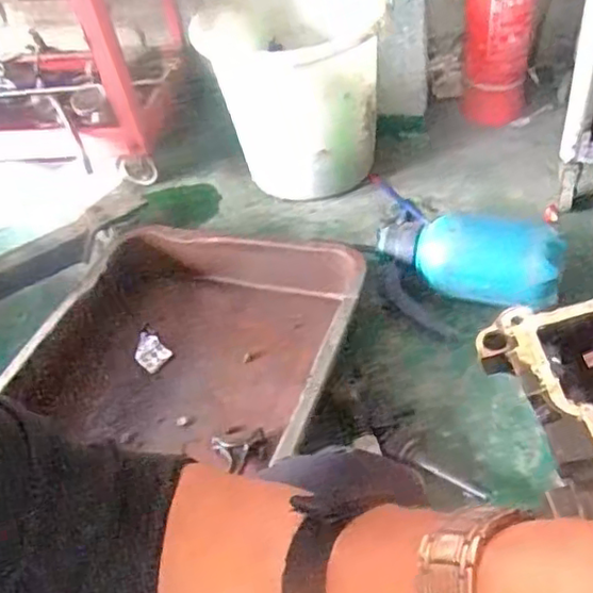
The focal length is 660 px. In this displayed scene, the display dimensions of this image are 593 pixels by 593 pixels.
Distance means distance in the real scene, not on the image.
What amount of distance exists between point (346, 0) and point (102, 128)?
20.11 inches

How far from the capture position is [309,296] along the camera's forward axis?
108.6 centimetres

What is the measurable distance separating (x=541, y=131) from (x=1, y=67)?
120.7 centimetres

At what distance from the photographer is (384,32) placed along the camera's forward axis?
128.9 cm

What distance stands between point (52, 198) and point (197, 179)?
12.60 inches

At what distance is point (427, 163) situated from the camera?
1.336 meters

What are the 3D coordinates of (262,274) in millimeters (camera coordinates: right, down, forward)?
(-50, -31, 1096)

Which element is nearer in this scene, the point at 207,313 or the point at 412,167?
the point at 207,313

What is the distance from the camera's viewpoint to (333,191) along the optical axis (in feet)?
4.219

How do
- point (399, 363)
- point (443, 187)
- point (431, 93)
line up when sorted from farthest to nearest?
point (431, 93) > point (443, 187) > point (399, 363)

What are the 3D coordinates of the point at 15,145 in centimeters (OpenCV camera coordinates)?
(-52.8, -28.0, 134.8)

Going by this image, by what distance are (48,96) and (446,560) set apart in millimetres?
1381

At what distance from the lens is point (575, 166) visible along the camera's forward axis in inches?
44.64

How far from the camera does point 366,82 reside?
46.26 inches

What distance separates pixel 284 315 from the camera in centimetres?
107.4

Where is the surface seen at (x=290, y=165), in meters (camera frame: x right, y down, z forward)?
(-0.005, -0.235, 1.253)

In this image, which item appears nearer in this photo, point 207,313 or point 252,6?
point 207,313

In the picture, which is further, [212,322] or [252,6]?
[252,6]

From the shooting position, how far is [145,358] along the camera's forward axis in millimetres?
1049

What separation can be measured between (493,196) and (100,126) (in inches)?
29.46

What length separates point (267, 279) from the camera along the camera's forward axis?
1.100 m

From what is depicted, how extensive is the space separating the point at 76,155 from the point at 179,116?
22.7 centimetres

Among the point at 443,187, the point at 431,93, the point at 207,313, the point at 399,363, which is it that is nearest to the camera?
the point at 399,363
